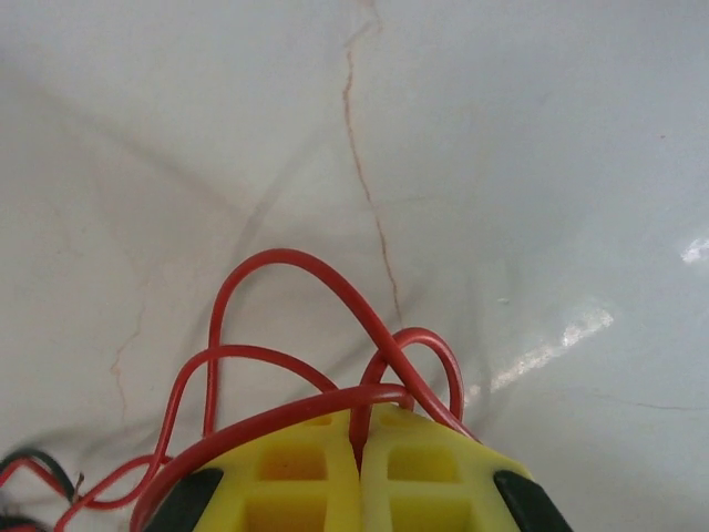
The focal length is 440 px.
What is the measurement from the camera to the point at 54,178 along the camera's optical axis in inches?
5.03

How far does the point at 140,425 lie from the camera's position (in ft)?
0.506

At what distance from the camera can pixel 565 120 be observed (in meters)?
0.090

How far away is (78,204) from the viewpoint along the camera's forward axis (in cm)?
12.9

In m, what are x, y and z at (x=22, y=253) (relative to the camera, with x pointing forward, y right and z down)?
(0.141, -0.108, -0.004)

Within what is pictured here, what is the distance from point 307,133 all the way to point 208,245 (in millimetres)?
43

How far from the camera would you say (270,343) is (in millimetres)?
128

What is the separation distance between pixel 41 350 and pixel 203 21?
12.8cm

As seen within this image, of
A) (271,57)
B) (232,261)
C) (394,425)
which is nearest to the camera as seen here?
(394,425)

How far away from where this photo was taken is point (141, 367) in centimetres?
14.5

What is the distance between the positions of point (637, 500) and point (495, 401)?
4.6cm

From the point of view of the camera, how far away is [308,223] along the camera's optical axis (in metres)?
0.112

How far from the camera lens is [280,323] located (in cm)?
12.5

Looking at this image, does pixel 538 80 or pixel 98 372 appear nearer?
pixel 538 80

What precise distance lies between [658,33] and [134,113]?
12.0 cm

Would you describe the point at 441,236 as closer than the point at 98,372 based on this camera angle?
Yes

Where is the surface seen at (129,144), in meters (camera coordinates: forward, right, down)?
(0.118, -0.061, -0.033)

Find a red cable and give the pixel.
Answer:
(334,290)
